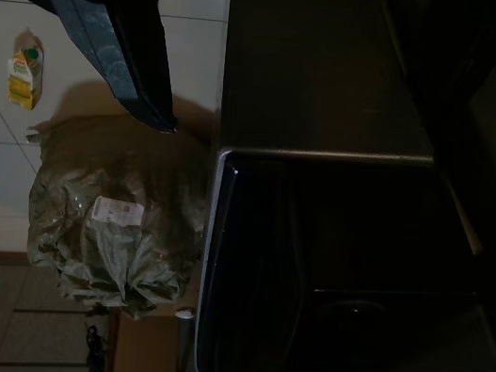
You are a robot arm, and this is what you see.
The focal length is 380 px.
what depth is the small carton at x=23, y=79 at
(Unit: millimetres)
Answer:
965 millimetres
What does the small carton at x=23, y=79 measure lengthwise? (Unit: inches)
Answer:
8.2 inches
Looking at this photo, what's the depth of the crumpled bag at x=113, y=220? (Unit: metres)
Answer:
0.951 metres
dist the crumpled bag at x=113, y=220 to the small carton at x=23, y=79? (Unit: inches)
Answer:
17.2 inches
